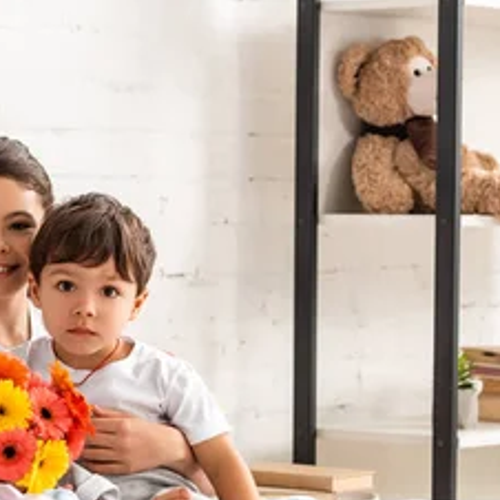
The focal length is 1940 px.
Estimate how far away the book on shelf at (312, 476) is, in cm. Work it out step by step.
Endpoints: (252, 473), (373, 483)
Physical span ≈ 20.8 cm
Apparent span = √((373 - 252)² + (483 - 473)²) = 121 px
Depth = focal length · physical span / apparent span = 1940 · 20.8 / 121 = 333.5 cm
